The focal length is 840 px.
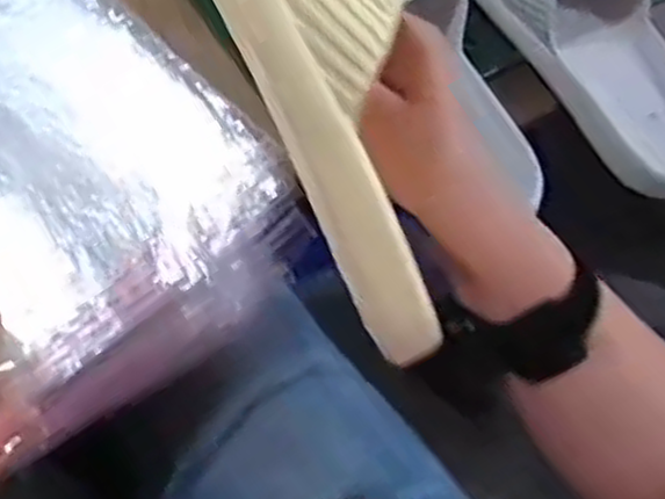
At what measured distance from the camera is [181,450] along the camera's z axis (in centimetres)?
57.9

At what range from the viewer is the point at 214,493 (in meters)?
0.581

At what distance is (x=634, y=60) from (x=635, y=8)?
0.037 meters

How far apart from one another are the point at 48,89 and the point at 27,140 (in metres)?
0.037

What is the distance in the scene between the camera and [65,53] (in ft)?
1.673

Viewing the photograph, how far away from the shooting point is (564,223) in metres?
1.652

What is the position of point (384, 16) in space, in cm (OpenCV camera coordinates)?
(1.8, -8.7, 31.9)

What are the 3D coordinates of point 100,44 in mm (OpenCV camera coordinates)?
(-148, -131, 515)

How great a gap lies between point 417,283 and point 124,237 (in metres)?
0.192

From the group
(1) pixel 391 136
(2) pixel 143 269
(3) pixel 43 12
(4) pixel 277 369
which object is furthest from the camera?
(4) pixel 277 369

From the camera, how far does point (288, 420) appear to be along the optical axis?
0.594 meters

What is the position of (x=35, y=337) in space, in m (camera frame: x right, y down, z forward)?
(-0.163, 0.049, 0.445)

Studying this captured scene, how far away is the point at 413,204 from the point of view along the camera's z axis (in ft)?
1.348

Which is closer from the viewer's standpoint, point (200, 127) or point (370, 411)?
point (200, 127)

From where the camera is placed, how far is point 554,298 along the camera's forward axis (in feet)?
1.406

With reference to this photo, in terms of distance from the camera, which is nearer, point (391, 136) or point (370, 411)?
point (391, 136)

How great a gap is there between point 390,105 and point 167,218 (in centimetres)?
15.9

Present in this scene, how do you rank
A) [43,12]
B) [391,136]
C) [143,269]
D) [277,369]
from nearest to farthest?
[391,136], [143,269], [43,12], [277,369]

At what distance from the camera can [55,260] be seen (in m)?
0.463

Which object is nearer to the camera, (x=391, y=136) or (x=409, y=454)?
(x=391, y=136)

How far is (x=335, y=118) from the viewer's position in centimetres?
32.0

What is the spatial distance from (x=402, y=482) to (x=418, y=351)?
0.259 metres

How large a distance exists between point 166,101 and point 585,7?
0.331 metres
